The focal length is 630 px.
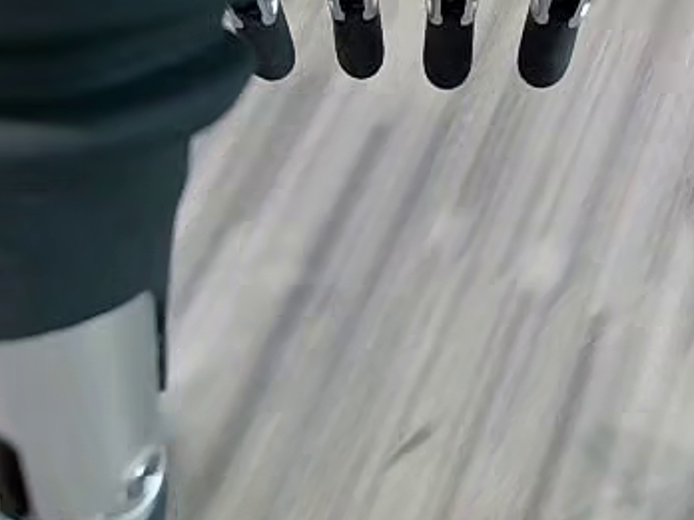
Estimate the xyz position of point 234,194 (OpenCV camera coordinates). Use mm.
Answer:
(-127, -75, 714)

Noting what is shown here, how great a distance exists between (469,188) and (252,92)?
293 millimetres

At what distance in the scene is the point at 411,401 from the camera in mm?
598

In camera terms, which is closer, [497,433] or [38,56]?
[38,56]

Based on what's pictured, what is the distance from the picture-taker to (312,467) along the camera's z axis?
60.7cm

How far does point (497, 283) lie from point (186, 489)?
0.360 metres

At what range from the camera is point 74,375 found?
6.4 cm

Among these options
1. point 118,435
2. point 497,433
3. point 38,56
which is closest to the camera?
point 38,56

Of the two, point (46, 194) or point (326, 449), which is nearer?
point (46, 194)

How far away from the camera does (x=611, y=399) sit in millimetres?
552

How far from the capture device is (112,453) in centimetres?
7.6

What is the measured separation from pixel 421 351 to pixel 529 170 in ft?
0.705

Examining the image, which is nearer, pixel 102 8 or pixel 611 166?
pixel 102 8

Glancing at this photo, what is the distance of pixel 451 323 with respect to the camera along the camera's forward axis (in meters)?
0.605

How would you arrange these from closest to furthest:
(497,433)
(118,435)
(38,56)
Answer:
(38,56)
(118,435)
(497,433)

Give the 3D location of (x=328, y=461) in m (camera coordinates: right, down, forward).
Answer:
(-0.017, 0.189, 0.605)

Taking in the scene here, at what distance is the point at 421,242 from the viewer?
25.03 inches

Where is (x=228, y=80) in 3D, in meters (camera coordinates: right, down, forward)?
(-0.012, -0.019, 0.065)

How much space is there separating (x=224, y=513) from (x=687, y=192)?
21.14 inches

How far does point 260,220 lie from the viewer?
0.696 m

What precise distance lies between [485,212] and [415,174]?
0.087 meters

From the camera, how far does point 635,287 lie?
568 mm

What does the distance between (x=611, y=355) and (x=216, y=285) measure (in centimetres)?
40.6
